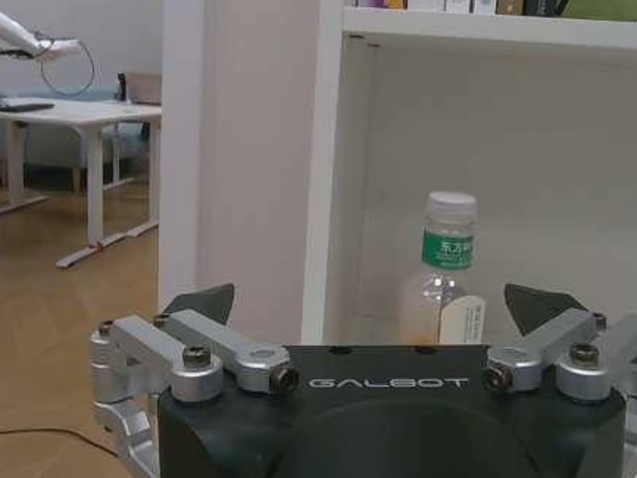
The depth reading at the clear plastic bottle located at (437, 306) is 458 mm.
